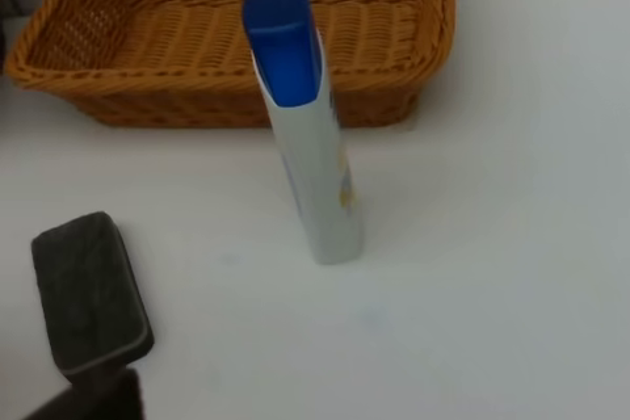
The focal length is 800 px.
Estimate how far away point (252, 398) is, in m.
0.415
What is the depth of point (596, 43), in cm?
59.2
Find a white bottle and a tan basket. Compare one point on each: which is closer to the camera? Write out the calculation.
White bottle: at (286, 49), depth: about 35.7 cm
Tan basket: at (135, 38), depth: about 63.3 cm
Comparison: 35.7 < 63.3
Closer: white bottle
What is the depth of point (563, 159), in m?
0.514
